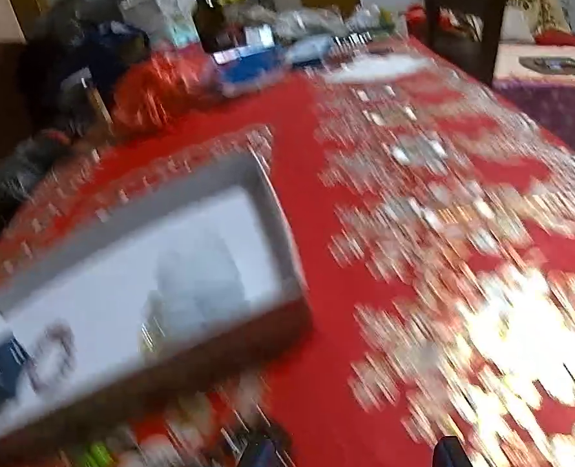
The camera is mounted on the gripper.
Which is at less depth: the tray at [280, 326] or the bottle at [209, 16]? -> tray
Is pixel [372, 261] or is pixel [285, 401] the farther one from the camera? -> pixel [372, 261]
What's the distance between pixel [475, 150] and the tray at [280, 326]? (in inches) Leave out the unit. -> 9.7
